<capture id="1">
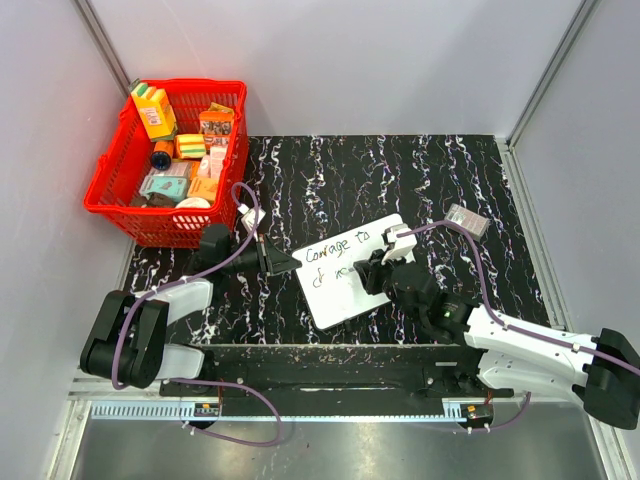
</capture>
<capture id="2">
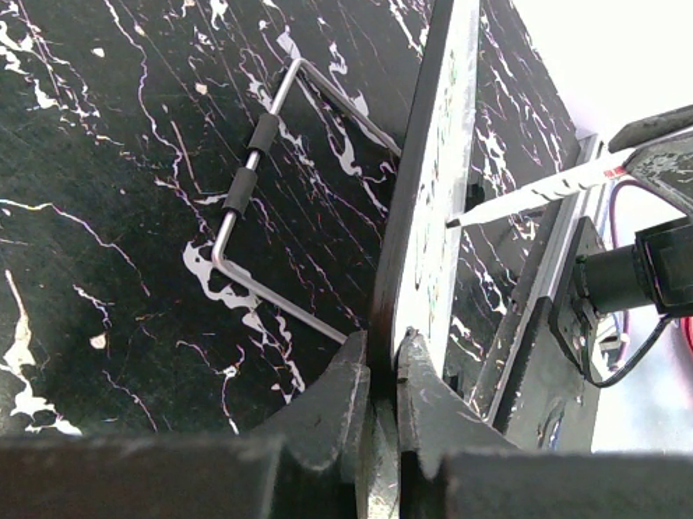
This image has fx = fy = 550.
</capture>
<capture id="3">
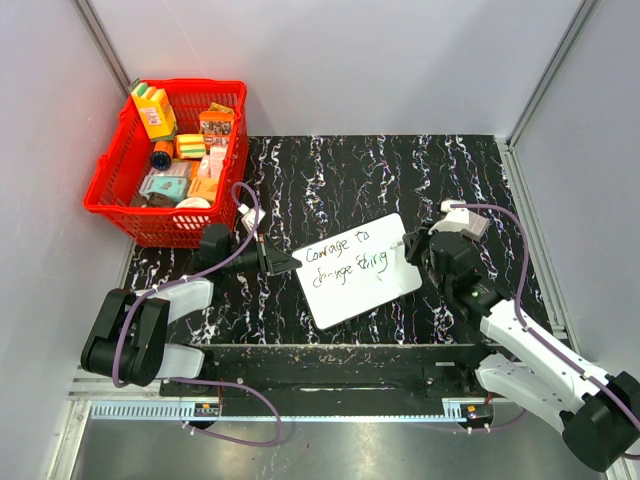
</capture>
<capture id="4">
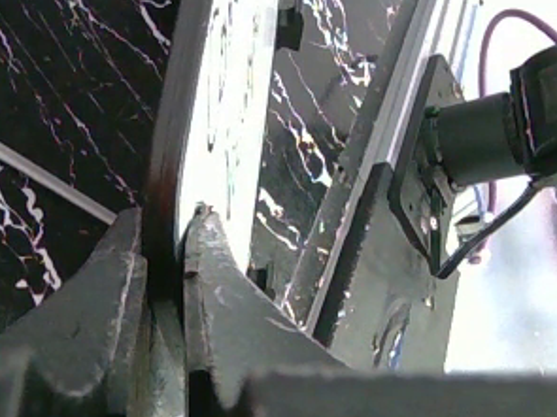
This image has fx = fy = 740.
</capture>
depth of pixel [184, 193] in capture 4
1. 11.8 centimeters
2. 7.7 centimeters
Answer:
1
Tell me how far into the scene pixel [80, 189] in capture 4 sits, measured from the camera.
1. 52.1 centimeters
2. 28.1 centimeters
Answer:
2
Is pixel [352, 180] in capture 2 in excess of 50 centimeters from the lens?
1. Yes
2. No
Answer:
2
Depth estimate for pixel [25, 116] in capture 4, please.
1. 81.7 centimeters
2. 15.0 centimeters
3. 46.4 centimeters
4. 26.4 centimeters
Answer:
4
